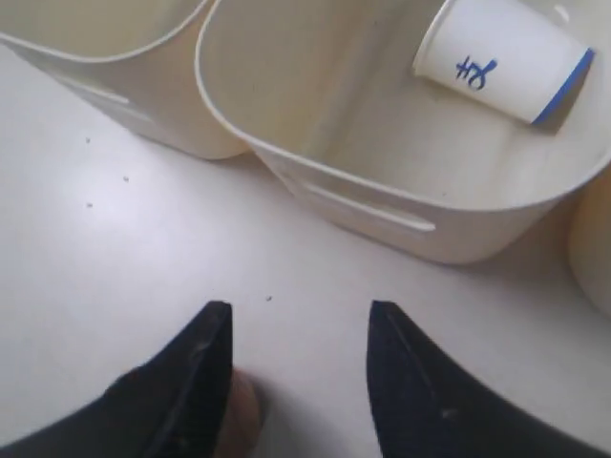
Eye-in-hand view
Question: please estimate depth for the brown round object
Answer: about 24.2 cm

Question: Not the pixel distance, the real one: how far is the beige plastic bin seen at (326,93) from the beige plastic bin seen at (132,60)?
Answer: about 15.6 cm

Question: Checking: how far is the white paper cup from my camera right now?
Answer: about 27.0 cm

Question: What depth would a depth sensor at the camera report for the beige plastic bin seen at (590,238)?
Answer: about 23.0 cm

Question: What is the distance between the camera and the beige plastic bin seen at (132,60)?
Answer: about 22.2 cm

